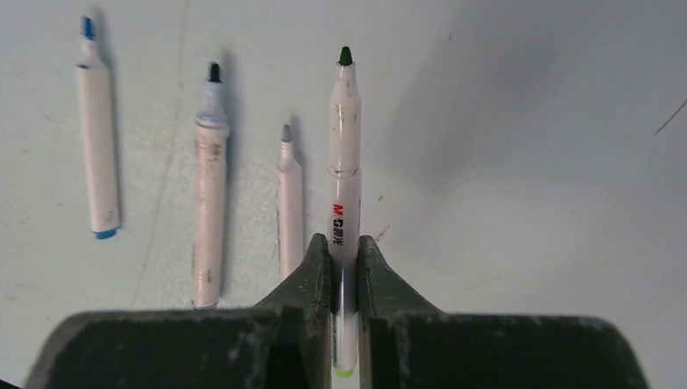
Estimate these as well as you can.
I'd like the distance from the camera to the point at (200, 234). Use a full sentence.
The picture puts the point at (200, 234) at a depth of 0.190 meters.
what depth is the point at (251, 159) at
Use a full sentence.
Seen from the camera, the point at (251, 159) lies at a depth of 0.182 meters.
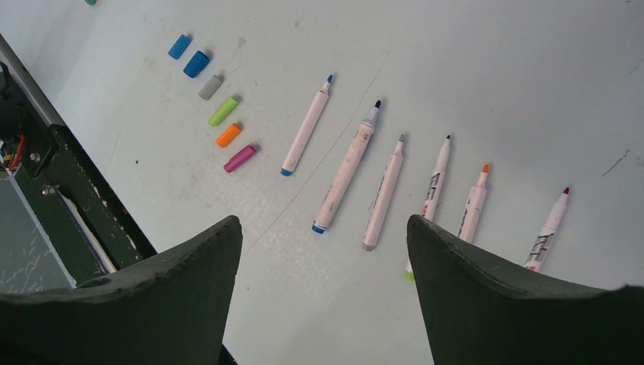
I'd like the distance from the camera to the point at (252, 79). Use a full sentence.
The picture puts the point at (252, 79) at a depth of 0.369 meters.
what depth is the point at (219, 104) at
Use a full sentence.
Seen from the camera, the point at (219, 104) lies at a depth of 0.385 meters.
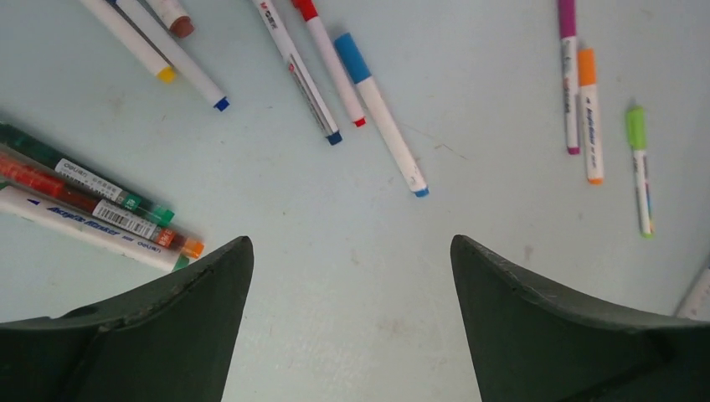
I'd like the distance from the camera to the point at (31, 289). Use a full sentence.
The picture puts the point at (31, 289) at a depth of 0.188 meters.
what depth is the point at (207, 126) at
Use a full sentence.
Seen from the camera, the point at (207, 126) lies at a depth of 0.210 meters.
